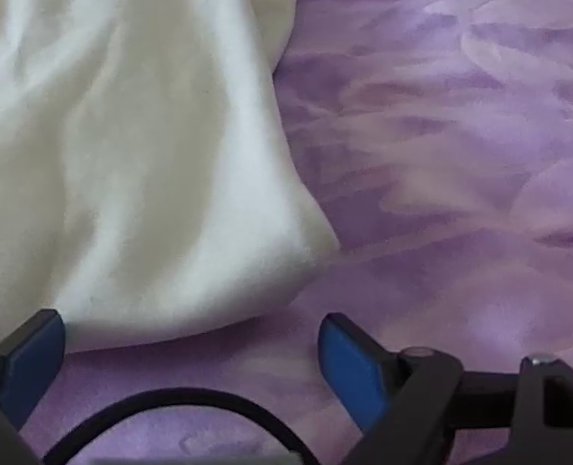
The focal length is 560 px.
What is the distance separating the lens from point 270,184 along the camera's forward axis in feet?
0.534

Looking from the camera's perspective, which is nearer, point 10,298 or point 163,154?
point 10,298

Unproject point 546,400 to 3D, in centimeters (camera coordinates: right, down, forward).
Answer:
(4.5, 2.9, 8.6)

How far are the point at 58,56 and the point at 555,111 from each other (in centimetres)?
21.2

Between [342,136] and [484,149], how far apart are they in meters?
0.058

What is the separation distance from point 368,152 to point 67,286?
12.2cm

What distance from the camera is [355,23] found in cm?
27.4

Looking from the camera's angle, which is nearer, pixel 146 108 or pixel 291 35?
pixel 146 108

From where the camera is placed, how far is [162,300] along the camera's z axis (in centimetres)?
15.1

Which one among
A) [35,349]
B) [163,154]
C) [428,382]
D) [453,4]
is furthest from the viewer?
[453,4]

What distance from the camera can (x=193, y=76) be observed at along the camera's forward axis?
21.3 cm

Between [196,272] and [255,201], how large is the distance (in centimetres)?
2.6

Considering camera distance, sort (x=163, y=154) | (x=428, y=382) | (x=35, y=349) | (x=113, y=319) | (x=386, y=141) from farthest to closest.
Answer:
(x=386, y=141)
(x=163, y=154)
(x=113, y=319)
(x=35, y=349)
(x=428, y=382)

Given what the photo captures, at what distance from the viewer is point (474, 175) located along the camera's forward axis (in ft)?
0.664

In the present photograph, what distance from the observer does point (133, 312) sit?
15.0cm

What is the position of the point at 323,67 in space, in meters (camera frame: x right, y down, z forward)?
(0.018, -0.076, 0.257)

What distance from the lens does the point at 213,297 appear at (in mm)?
149

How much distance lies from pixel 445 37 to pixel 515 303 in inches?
5.74

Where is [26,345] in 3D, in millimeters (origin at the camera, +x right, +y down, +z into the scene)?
(-52, 24, 105)

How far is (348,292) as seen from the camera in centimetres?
17.9

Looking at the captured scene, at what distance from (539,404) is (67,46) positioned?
0.224 metres

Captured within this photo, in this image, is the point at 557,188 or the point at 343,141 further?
the point at 343,141

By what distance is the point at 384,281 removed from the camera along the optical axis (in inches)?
7.08
